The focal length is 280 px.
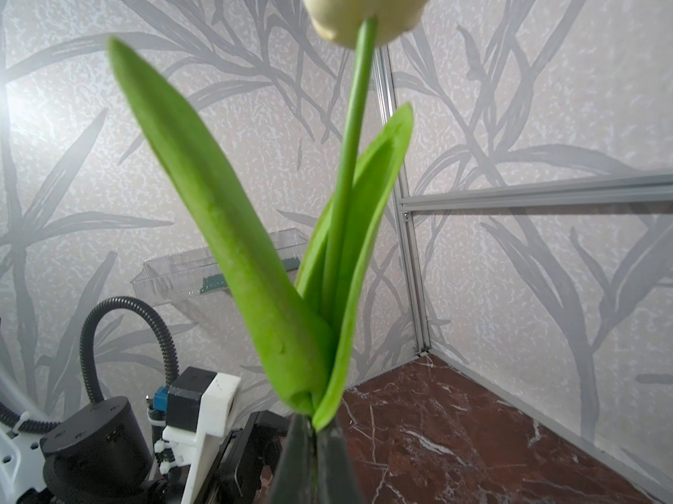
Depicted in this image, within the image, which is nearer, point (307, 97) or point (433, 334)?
point (307, 97)

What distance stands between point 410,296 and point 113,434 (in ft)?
2.458

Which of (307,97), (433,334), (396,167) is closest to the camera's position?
(396,167)

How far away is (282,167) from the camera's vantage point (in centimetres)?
68.6

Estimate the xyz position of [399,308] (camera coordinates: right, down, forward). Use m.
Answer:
(0.180, 0.158, 0.851)

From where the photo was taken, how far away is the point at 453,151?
2.050 feet

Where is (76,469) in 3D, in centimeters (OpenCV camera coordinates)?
(-18.9, 14.8, 18.7)

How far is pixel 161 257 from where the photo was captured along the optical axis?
606mm

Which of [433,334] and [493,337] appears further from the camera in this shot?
[433,334]

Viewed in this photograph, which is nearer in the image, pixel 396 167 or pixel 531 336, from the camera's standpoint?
pixel 396 167

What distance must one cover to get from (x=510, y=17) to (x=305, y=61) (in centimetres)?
41.5

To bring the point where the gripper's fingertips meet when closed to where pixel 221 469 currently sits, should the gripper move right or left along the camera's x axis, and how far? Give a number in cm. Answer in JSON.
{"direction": "left", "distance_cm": 8.3}

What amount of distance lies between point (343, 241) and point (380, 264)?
74.2cm

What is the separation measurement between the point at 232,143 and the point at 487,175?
540mm

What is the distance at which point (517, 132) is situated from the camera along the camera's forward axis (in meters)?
0.502

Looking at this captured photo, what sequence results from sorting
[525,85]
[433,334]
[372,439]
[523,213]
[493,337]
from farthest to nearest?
[433,334] > [493,337] > [372,439] > [523,213] > [525,85]

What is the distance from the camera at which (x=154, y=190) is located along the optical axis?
0.588m

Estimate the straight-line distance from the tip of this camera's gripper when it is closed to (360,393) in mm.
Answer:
661

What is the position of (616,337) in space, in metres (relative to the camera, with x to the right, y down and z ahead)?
(0.403, 0.117, 0.448)

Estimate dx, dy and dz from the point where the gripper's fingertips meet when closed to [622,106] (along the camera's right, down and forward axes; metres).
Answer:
(0.359, -0.219, 0.291)

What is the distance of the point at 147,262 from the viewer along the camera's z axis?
595mm

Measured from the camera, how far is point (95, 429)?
0.644 feet

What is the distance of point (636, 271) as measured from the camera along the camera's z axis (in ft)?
1.350

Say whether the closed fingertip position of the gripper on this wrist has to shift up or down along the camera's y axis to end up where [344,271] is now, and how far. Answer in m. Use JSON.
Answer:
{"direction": "up", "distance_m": 0.046}

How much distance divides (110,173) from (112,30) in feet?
0.870

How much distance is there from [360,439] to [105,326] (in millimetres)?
588

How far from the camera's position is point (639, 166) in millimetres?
384
